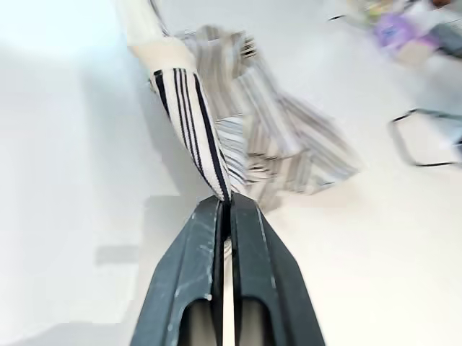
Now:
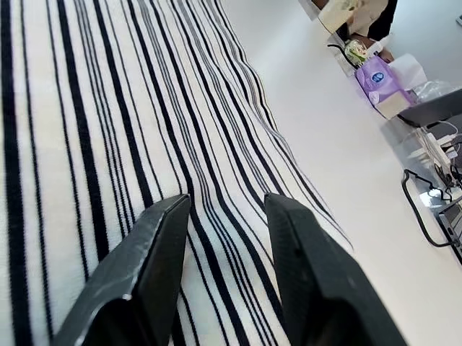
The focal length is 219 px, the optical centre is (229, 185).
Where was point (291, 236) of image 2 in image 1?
on the gripper
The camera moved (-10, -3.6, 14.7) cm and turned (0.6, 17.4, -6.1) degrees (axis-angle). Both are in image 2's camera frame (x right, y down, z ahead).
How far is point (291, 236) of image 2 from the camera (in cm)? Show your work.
Same point in image 1: it moves with the camera, so can't triangulate
Depth by eye ≈ 6.7 cm
